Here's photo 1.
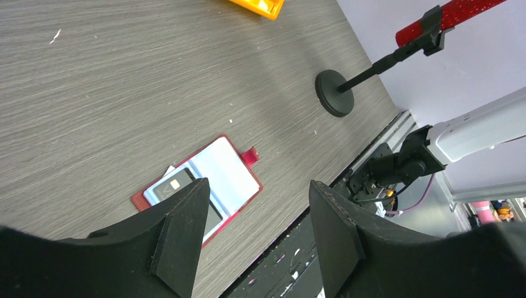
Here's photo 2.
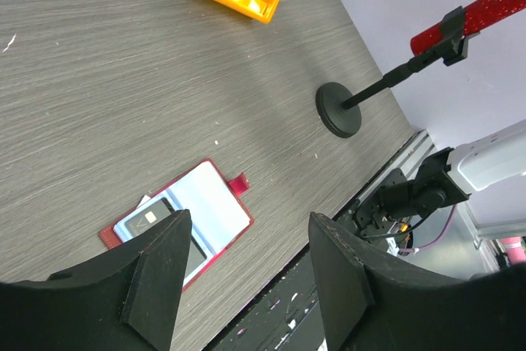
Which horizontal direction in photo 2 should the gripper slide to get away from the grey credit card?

right

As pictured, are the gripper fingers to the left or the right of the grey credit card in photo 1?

right

